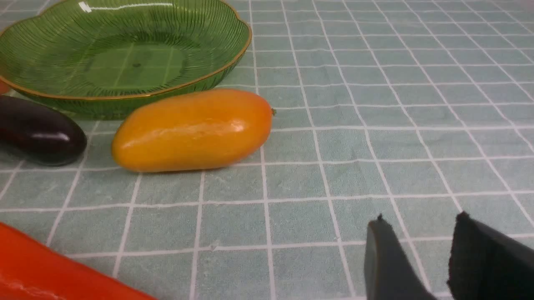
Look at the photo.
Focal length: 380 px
An arrow in the image starts at the eggplant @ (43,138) and ends at the mango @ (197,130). Ignoring vertical movement, which way does it point, left or right?
=> Right.
Would a rightward swipe starting at the mango, as seen by the camera, head toward the eggplant?
=> No.
